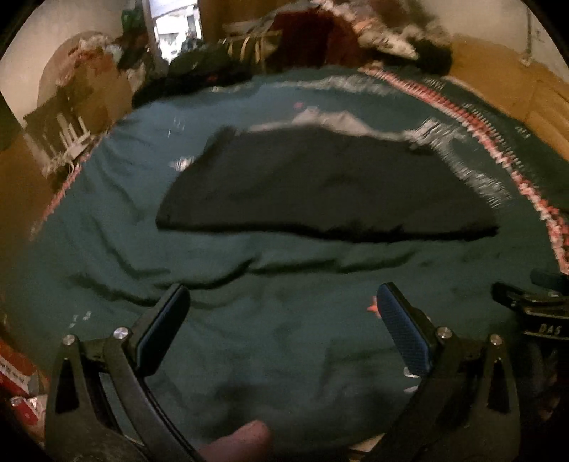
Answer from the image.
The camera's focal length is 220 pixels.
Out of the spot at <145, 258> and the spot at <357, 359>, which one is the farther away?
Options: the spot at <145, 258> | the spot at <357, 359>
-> the spot at <145, 258>
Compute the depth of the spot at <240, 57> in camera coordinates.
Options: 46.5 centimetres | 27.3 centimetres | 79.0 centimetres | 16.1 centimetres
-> 79.0 centimetres
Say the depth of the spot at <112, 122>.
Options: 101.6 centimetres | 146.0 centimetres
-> 101.6 centimetres
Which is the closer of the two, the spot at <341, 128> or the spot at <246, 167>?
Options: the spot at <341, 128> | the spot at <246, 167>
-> the spot at <246, 167>
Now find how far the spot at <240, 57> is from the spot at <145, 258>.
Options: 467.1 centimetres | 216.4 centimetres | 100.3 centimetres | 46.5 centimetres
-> 100.3 centimetres
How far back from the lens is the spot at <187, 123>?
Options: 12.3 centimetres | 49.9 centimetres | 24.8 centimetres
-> 49.9 centimetres
